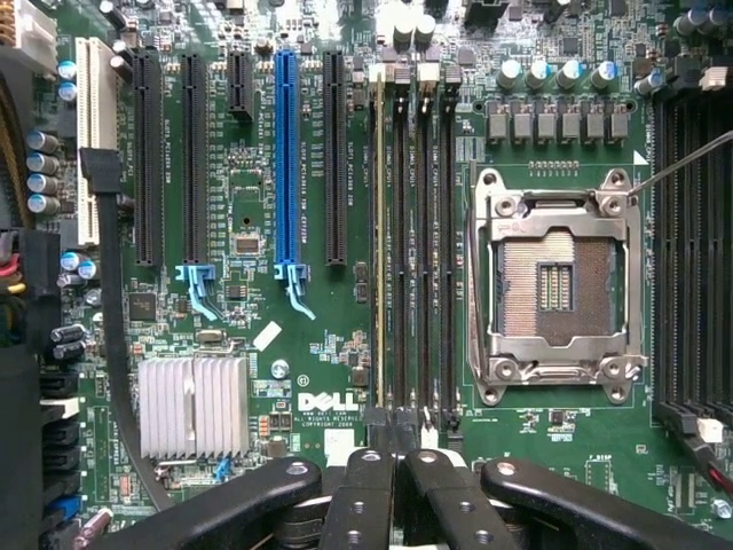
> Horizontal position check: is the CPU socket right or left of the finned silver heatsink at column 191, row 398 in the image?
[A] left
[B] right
[B] right
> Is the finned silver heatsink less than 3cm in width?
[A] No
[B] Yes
[A] No
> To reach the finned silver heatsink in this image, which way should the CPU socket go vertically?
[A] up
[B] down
[B] down
